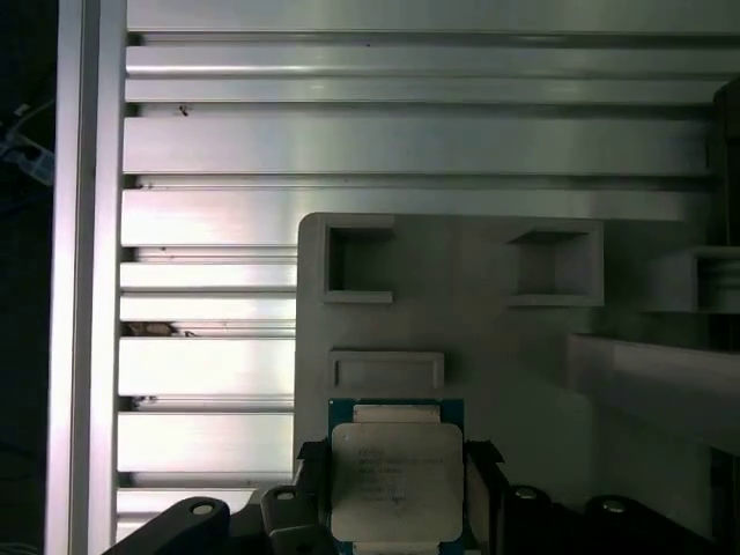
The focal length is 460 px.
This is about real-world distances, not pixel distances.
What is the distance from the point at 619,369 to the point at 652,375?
0.073ft

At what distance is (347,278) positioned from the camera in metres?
0.238

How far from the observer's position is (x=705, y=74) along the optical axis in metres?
0.250

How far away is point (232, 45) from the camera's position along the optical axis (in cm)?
25.0

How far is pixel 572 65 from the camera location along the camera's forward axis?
0.250 metres

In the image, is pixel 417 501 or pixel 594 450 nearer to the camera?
pixel 417 501

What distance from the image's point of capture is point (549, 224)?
0.203 meters

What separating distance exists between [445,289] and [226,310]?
117 millimetres

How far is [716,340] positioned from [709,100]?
13.2cm

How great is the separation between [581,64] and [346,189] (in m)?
0.147

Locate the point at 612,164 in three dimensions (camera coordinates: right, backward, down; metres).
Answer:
(0.132, -0.248, -0.065)

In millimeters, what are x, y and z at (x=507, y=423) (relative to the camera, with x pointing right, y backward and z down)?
(71, -236, 73)

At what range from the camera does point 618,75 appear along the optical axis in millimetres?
251

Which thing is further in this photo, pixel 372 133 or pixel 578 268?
pixel 372 133

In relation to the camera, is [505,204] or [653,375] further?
[505,204]

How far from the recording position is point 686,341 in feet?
0.788

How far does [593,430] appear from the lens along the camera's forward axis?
237mm

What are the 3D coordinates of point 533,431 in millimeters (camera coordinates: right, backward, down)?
(85, -236, 77)

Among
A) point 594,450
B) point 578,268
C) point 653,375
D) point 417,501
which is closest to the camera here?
point 417,501

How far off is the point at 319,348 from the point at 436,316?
0.206ft

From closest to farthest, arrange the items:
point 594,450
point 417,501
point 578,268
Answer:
point 417,501, point 578,268, point 594,450

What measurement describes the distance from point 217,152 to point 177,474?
0.572 feet

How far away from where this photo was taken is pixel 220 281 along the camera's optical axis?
9.63 inches
